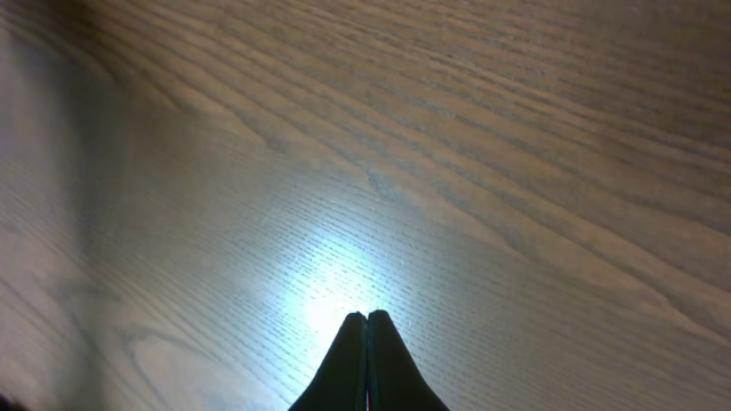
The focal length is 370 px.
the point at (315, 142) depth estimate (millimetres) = 253
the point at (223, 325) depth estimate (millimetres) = 297
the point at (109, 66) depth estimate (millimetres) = 311
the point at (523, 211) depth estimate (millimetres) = 213
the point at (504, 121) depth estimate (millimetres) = 212
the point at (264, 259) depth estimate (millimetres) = 277
